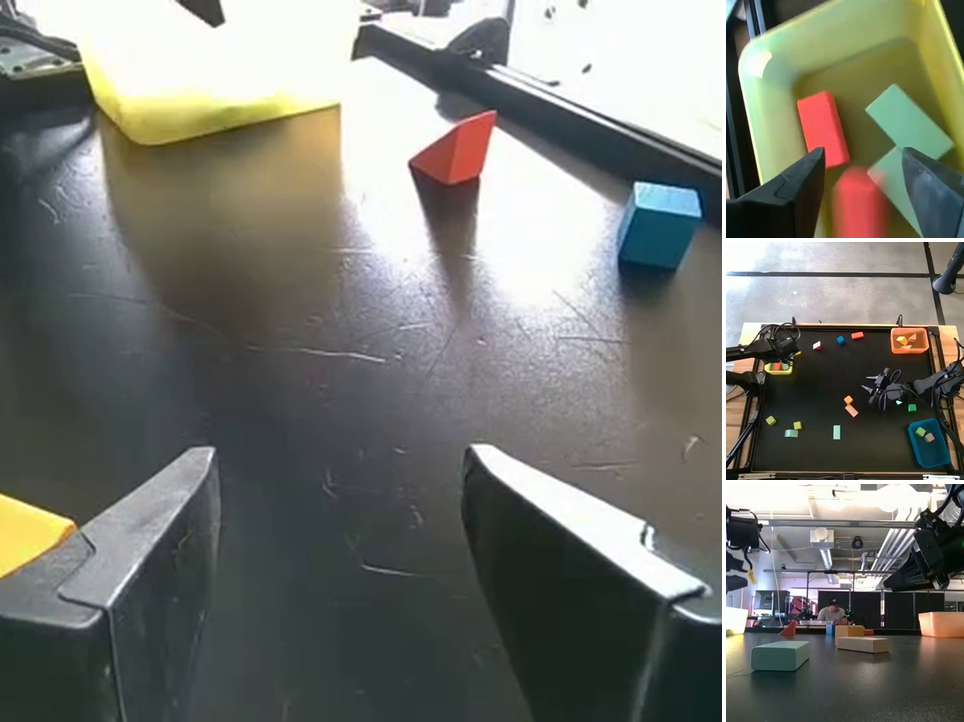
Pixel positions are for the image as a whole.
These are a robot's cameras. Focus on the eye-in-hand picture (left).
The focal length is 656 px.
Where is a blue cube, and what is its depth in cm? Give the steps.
Pixel: (660, 223)
Endpoints: (653, 268), (666, 184)
Size in the image = √((666 - 653)² + (268 - 184)²) = 85 px
Physical size ≈ 4.2 cm
Depth = focal length × physical size / size in the image = 656 × 4.2 / 85 = 32.4 cm
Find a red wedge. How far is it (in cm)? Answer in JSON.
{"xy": [455, 145], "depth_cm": 38.0}
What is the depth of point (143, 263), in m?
0.336
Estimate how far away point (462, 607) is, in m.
0.196
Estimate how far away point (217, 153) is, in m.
0.436
